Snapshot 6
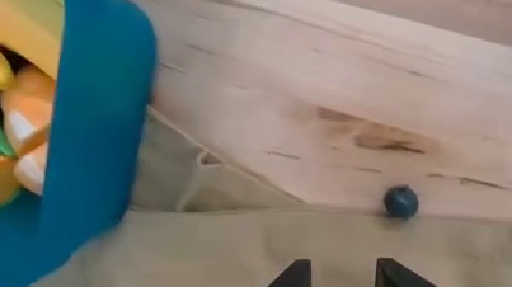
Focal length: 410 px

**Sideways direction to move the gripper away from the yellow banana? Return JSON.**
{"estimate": "right"}

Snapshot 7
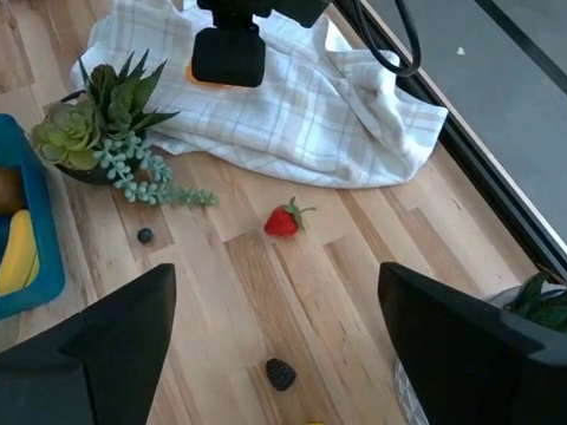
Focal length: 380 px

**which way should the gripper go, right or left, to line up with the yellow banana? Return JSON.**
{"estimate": "left"}

